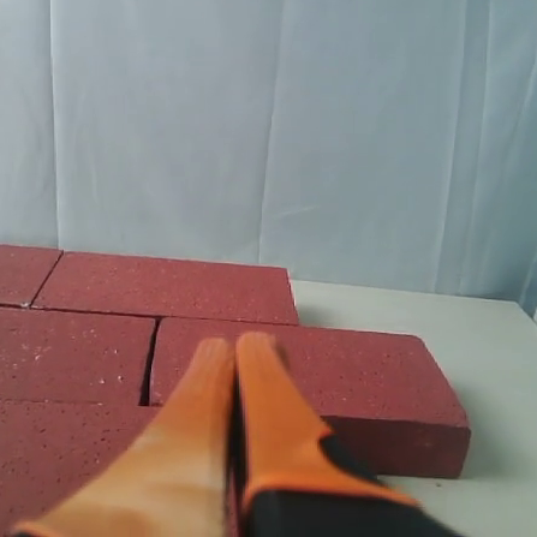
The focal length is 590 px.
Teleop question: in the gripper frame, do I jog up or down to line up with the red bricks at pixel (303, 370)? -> You'd move down.
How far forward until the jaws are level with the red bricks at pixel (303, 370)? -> About 285 mm along the axis.
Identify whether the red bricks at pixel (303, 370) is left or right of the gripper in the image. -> Right, that's it.
